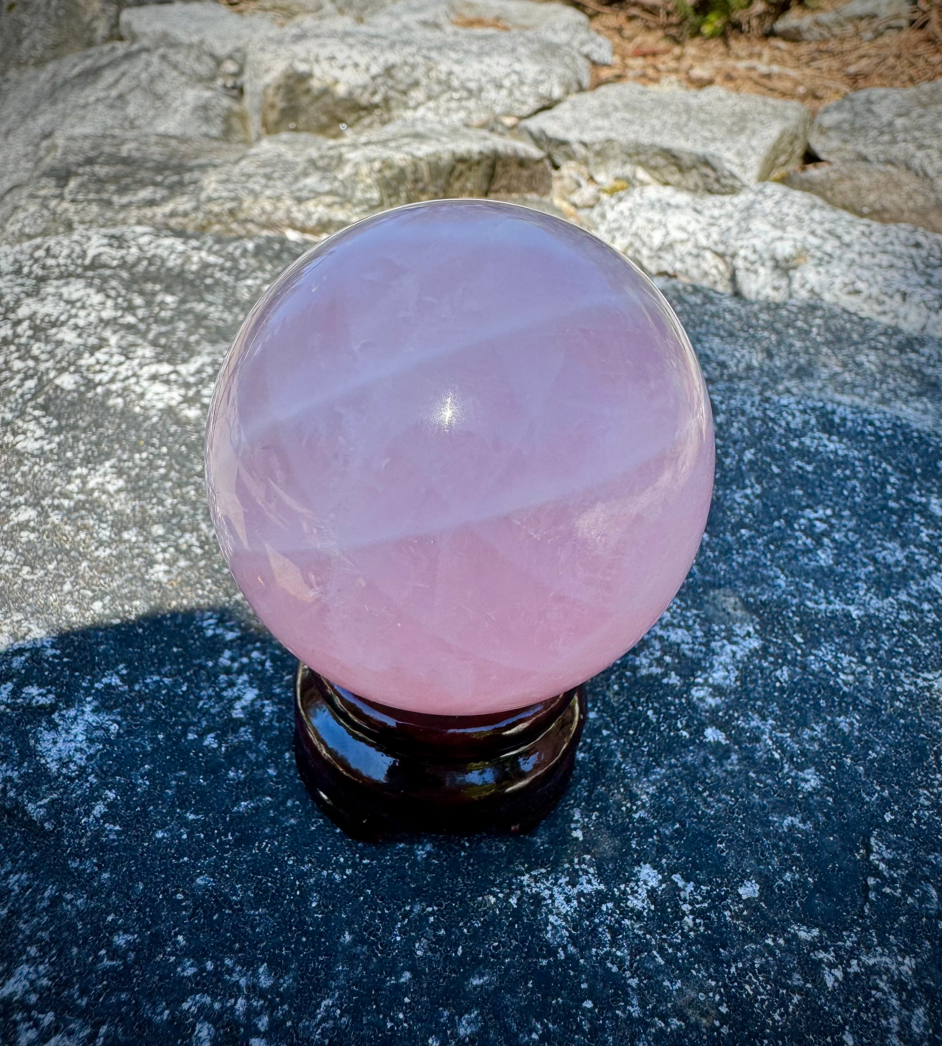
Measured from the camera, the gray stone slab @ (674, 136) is 30.1 inches away.
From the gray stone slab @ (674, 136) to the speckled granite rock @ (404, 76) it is 7.2 inches.
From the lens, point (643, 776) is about 17.4 inches away.
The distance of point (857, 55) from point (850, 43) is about 0.7 inches.
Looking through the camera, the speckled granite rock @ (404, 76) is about 31.6 inches away.
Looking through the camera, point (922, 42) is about 35.8 inches away.
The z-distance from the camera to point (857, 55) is 36.3 inches.
